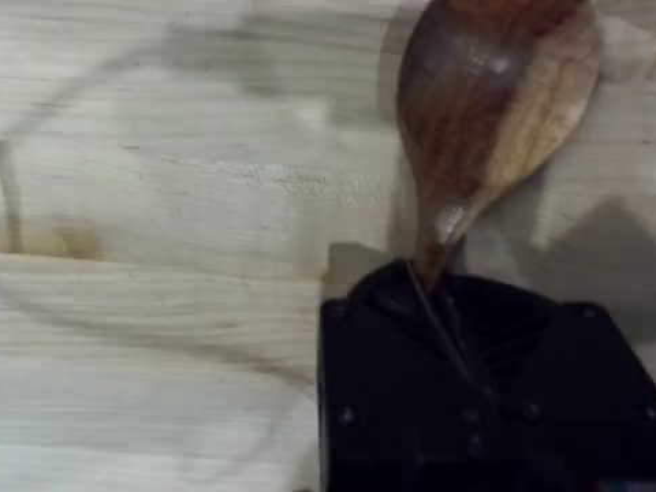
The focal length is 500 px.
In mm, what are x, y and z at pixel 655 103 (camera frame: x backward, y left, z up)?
(-199, -127, 56)

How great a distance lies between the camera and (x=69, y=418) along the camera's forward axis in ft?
0.722

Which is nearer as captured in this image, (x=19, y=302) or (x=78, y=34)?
(x=78, y=34)

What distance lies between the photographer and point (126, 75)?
18.9 centimetres

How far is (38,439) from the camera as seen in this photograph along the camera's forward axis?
222 millimetres

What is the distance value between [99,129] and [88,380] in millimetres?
109

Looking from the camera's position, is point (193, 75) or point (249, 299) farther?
point (249, 299)

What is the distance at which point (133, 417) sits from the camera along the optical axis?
0.722ft

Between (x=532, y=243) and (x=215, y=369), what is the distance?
0.476 ft

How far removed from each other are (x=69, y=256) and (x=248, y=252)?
74 mm

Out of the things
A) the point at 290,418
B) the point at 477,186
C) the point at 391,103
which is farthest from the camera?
the point at 290,418

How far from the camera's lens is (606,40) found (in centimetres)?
19.3

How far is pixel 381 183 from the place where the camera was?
20.1 cm

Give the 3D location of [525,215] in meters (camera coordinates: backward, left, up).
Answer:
(-0.207, -0.081, 0.013)

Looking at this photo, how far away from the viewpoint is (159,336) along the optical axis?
212 millimetres

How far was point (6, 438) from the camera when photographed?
0.221m

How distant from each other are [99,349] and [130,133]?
0.308ft

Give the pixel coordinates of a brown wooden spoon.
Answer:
(499, 96)
